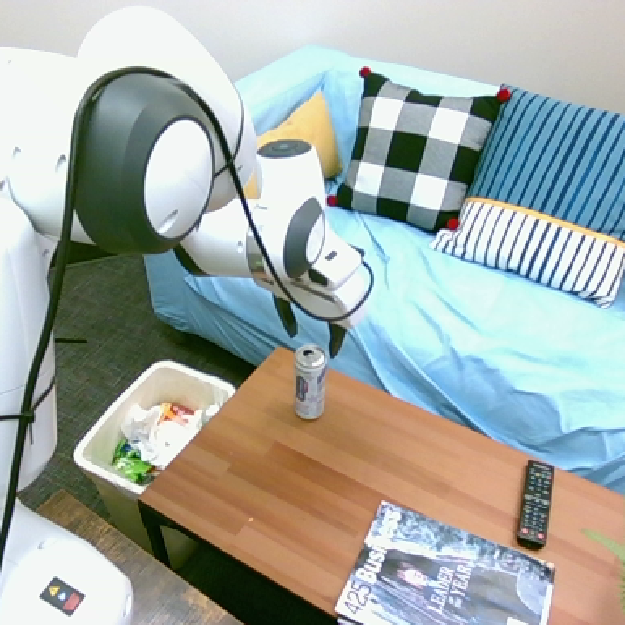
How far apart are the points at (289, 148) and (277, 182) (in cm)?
4.8
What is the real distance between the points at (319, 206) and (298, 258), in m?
0.08
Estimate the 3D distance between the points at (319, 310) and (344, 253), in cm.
10.1
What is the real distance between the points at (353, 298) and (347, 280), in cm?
2.6
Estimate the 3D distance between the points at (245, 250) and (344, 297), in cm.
17.4
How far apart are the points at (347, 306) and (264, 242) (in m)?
0.18
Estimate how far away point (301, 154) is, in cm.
76.2
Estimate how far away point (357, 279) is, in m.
0.87
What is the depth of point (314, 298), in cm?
92.3
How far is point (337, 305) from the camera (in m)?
0.89
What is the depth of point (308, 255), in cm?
76.2
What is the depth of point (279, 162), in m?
0.76
